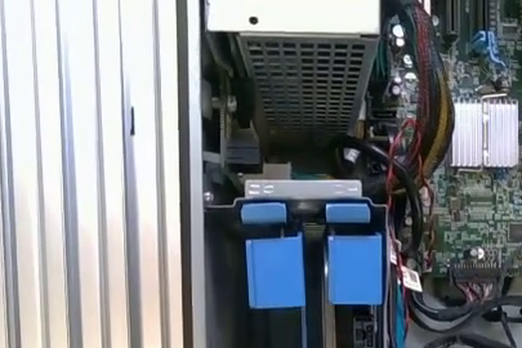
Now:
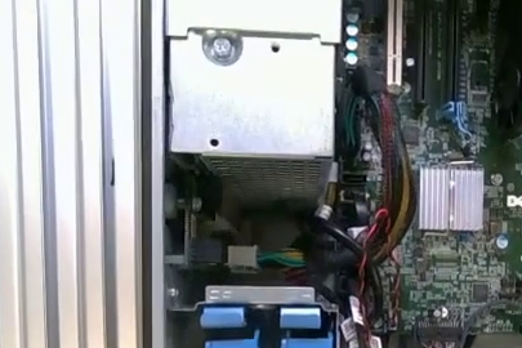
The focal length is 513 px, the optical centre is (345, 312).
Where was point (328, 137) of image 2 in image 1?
[374, 14]
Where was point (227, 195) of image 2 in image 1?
[259, 114]
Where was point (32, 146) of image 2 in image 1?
[51, 92]
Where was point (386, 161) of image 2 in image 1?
[422, 78]
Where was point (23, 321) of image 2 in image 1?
[43, 274]
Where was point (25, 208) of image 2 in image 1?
[43, 156]
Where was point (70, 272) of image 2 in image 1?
[90, 222]
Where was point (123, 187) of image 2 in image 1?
[143, 133]
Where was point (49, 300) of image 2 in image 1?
[69, 252]
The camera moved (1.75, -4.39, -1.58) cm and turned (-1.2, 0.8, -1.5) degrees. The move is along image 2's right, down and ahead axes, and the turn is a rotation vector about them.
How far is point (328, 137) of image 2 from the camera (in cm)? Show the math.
In image 1: (374, 14)
Lens distortion: small
With the camera's turn undone = (374, 14) rotated by (1.2, -0.8, 1.5) degrees = (375, 0)
Shift in y = 0 - 137 = -137 px
Pixels from centre = 0 - 312 = -312 px
Depth = (focal length * move down - pixels from centre * move ahead) / shift = (513 * (-4.39) - (-312) * (-1.58)) / (-137) = (-2252.07 - 492.96) / (-137) = -2745.03 / (-137) = 20.0 cm
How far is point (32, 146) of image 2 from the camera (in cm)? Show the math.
In image 1: (51, 92)
Lens distortion: too large to triangulate
Estimated depth ≈ 34.2 cm
